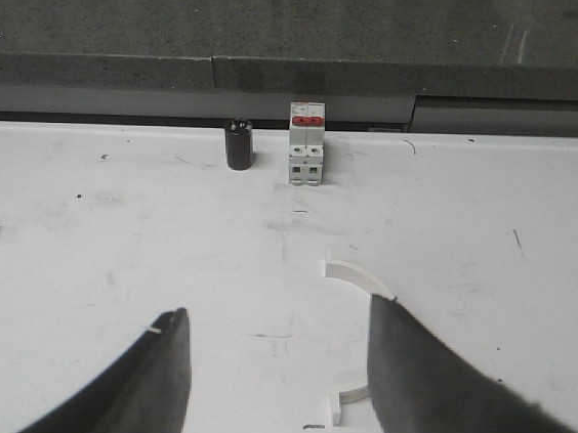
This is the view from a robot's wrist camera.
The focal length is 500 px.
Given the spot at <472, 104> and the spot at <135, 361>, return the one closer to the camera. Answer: The spot at <135, 361>.
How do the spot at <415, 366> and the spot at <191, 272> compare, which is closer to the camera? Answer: The spot at <415, 366>.
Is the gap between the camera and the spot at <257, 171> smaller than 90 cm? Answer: Yes.
